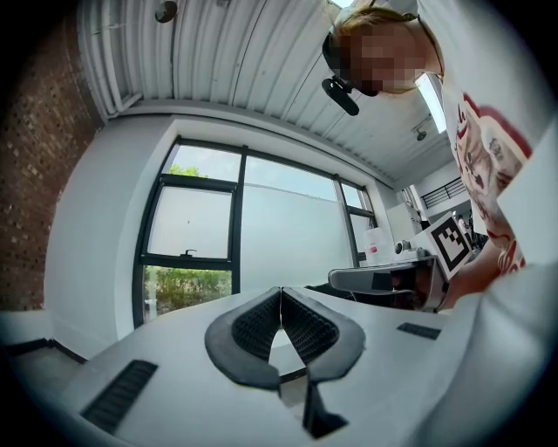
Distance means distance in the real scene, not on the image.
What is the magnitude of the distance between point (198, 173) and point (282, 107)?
4.638 feet

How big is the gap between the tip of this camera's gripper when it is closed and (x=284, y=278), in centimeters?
139.6

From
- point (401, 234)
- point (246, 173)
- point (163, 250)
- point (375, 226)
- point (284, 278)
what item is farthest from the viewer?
point (375, 226)

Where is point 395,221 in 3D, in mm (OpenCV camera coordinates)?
(2226, -8, 2094)

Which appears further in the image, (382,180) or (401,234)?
(382,180)

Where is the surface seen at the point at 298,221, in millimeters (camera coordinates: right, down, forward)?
(234, -6, 1724)

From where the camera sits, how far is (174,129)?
1.182 meters

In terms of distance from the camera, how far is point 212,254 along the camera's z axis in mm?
1156

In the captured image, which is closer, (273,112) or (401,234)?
(273,112)

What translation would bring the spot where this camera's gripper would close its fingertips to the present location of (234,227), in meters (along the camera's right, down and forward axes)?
(-0.472, 0.004, 1.178)

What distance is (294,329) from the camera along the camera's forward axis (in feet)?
0.270

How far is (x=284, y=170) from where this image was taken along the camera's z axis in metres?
1.960

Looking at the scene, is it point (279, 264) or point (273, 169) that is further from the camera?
point (273, 169)

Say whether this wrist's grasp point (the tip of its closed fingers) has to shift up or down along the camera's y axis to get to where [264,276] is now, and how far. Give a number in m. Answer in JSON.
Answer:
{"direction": "down", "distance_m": 0.513}

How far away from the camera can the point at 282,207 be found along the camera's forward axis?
66.83 inches

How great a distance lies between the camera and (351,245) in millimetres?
1963

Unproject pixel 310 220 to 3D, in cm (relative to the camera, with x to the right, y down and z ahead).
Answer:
(42.0, -1.8, 182.2)

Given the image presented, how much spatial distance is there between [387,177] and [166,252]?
181.84 inches

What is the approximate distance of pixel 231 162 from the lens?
5.265ft

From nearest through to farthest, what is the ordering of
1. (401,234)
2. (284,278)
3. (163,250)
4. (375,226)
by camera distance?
(163,250) < (284,278) < (401,234) < (375,226)

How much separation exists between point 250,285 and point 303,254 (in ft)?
2.383

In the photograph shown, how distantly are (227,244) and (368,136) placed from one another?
281.0cm

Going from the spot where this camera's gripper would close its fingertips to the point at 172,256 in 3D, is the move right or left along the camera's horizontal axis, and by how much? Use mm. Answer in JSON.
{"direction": "left", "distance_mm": 997}

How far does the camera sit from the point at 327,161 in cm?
211.9

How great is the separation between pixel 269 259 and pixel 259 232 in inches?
12.55

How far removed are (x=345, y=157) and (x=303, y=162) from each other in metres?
0.817

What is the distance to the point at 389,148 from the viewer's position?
2.053 m
